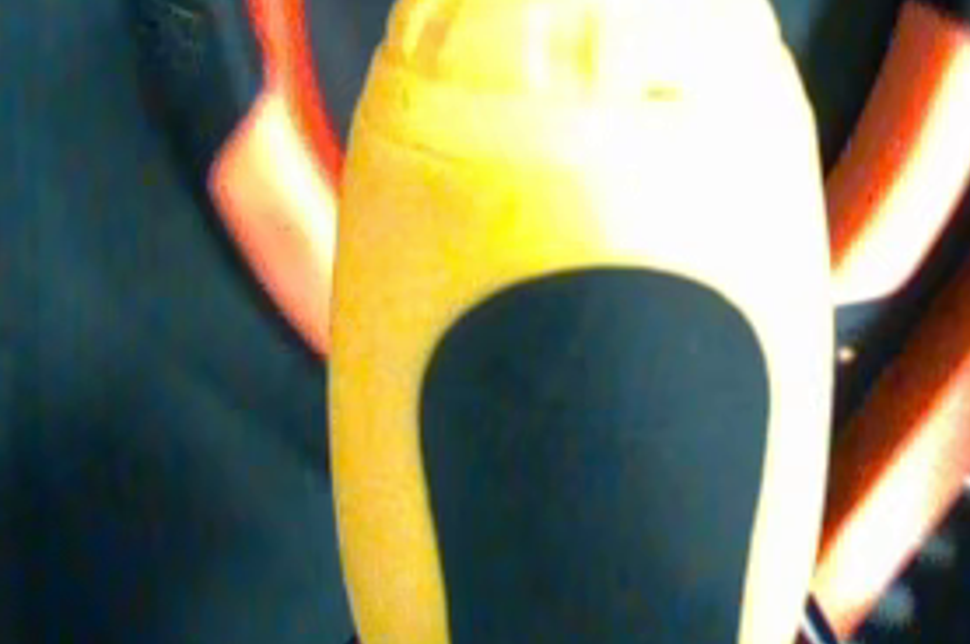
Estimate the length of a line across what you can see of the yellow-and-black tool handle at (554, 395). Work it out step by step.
Physical size: about 2.8 cm
Edge pixels: (330, 395), (828, 395)
Size in the image = 828 - 330 = 498 px
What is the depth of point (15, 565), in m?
0.175
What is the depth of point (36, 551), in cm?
17.6
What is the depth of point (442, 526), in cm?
6.2
